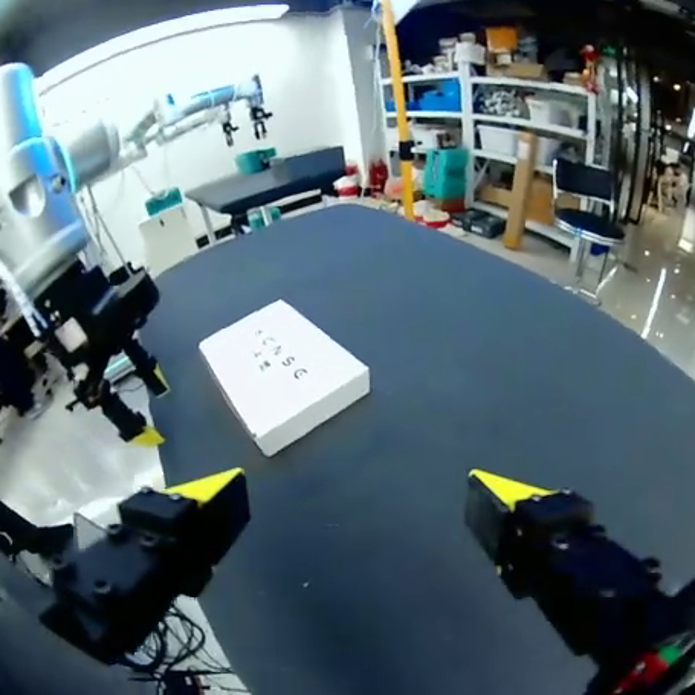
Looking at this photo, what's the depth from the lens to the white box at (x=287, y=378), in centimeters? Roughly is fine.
36
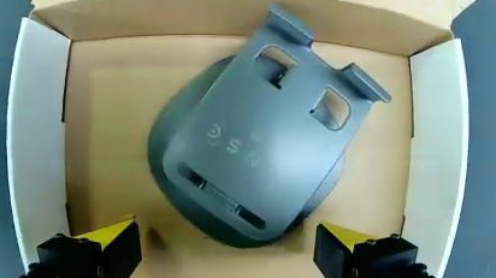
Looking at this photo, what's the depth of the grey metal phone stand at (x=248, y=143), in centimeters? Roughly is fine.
9
